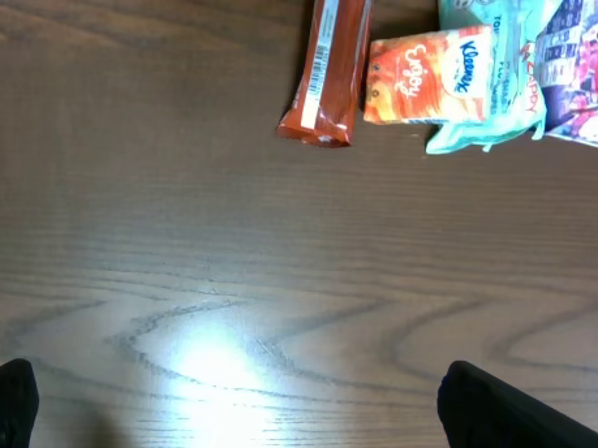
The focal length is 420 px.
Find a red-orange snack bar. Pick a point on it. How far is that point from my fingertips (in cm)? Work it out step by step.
Where the fingertips would meet: at (232, 385), depth ≈ 9.5 cm
Red-orange snack bar: at (318, 121), depth ≈ 28.4 cm
Forward = object depth - fingertip depth = 28.4 - 9.5 = 18.9 cm
Right of the fingertips ≈ 5.6 cm
Down from the fingertips ≈ -11.0 cm
Straight-line distance = sqrt(forward^2 + right^2 + down^2) = sqrt(18.9^2 + 5.6^2 + (-11.0)^2) = 22.6 cm
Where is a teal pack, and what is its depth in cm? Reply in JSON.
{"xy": [515, 31], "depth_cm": 25.8}
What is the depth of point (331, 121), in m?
0.284
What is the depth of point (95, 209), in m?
0.305
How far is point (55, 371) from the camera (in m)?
0.322
